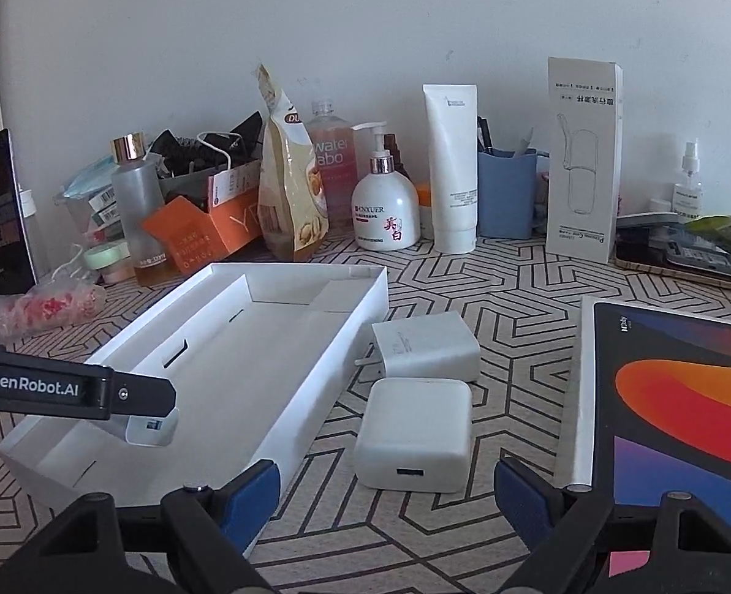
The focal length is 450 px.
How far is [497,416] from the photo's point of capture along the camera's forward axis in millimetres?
247

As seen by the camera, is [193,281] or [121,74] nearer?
[193,281]

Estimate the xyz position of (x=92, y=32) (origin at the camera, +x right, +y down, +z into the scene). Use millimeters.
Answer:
(-522, -532, 655)

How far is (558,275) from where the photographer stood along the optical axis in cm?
42.2

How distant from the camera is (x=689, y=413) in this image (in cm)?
16.9

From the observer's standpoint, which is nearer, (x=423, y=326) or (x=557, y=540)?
(x=557, y=540)

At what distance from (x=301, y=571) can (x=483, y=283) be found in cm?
30.9

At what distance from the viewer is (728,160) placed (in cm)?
42.5

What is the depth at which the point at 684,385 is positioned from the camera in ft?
0.613

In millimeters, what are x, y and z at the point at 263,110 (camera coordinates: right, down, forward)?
(-152, -281, 630)

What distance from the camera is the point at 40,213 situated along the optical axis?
2.835 ft

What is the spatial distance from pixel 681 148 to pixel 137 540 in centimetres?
62.5

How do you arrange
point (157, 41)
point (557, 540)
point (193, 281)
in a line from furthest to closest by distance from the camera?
point (157, 41) → point (193, 281) → point (557, 540)

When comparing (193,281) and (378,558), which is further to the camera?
(193,281)

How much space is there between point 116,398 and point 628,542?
171 millimetres

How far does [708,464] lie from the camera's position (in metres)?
0.140

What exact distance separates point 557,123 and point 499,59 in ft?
0.491

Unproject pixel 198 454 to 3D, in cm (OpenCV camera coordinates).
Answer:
(-9.5, 8.6, 23.5)

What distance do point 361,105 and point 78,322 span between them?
0.442 m

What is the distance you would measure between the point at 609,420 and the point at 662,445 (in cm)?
2.7

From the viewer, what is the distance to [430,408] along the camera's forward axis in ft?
0.702

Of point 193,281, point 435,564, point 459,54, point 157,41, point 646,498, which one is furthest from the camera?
point 157,41

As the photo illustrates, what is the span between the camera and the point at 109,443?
0.809 feet
